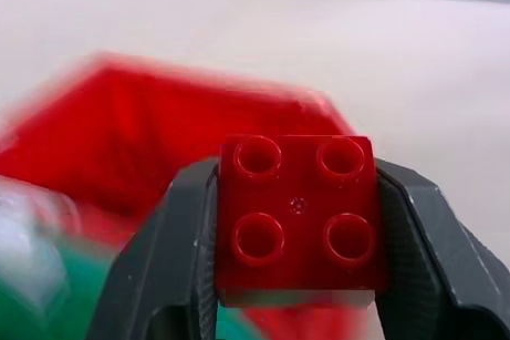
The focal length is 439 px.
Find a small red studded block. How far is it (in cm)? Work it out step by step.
Pixel: (299, 217)
Edge pixels: (288, 135), (302, 290)
Size in pixels = √((302 − 288)² + (290 − 135)²) = 156 px
Real size ≈ 3.2 cm
Depth = focal length × real size / size in pixels = 439 × 3.2 / 156 = 9.0 cm
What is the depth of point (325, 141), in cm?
9.2
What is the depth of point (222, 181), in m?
0.090
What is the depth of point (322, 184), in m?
0.089
